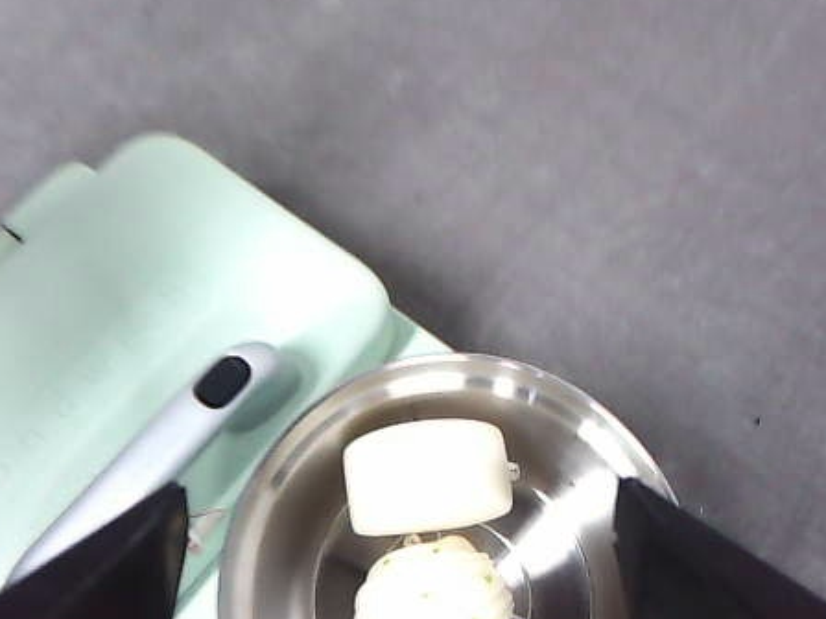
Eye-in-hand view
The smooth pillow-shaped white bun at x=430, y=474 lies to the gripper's right.
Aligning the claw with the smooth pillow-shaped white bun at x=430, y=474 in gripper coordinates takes 0.4 inches to the right and 3.6 inches down.
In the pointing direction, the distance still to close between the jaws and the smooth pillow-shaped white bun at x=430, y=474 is 6.0 inches.
